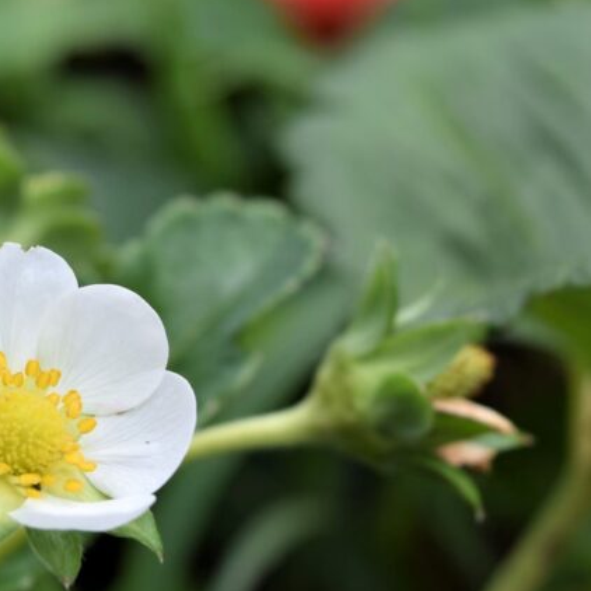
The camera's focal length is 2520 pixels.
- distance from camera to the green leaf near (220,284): 230 millimeters
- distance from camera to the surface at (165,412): 190 millimeters
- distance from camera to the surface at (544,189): 278 millimeters
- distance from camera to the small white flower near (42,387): 194 millimeters
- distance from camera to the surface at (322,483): 323 millimeters
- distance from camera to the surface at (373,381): 205 millimeters
